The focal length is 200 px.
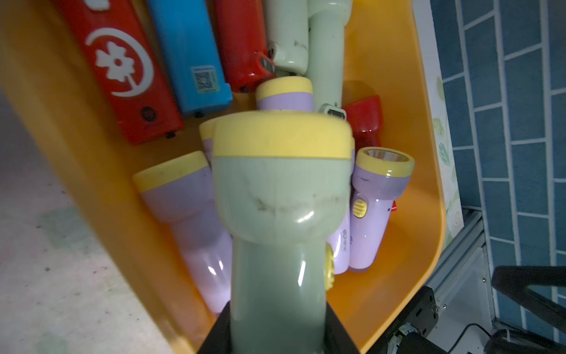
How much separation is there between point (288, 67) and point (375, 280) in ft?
0.685

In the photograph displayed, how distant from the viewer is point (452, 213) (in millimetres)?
366

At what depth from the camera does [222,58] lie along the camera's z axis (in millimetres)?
136

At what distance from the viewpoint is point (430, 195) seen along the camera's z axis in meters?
0.202

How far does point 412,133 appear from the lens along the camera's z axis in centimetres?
19.1

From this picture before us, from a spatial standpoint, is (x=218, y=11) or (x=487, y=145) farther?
(x=487, y=145)

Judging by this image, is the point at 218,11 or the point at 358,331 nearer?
the point at 218,11

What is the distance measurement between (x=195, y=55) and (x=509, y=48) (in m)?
0.425

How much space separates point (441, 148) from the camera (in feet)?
1.091

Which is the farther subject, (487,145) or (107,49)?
(487,145)

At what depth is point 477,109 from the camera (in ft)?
1.116

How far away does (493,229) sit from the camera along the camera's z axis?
40.3 centimetres

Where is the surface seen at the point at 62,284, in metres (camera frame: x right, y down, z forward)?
(-0.142, 0.058, 0.131)

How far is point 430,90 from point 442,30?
0.104 m

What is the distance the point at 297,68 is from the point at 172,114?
3.87 inches

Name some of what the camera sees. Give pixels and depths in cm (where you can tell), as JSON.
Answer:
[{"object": "flat red flashlight", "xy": [122, 70], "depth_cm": 11.3}, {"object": "pale green plastic flashlight", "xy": [280, 196]}, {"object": "flat blue flashlight", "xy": [189, 55], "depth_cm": 12.5}]

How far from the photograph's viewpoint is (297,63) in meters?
0.154

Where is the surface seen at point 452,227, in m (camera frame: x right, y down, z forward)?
(0.330, 0.066, 0.371)
